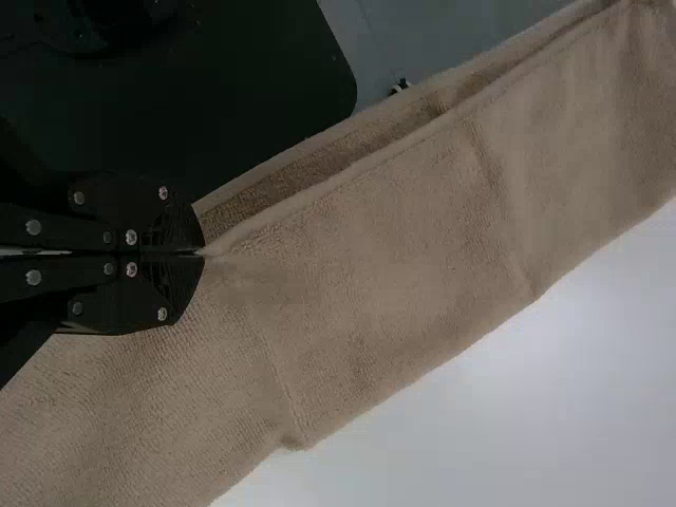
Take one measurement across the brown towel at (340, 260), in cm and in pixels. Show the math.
Physical span: about 17.0 cm
Edges: (276, 158), (415, 380)
Apparent span = sqrt((415 - 276)^2 + (380 - 158)^2) = 262 px
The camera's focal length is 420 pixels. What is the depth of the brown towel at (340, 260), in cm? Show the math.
Depth = focal length * physical span / apparent span = 420 * 17.0 / 262 = 27.3 cm
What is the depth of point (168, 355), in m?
0.235
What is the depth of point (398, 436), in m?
0.297
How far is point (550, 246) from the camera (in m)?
0.306
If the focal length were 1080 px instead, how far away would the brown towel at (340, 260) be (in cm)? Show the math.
Depth = focal length * physical span / apparent span = 1080 * 17.0 / 262 = 70.1 cm
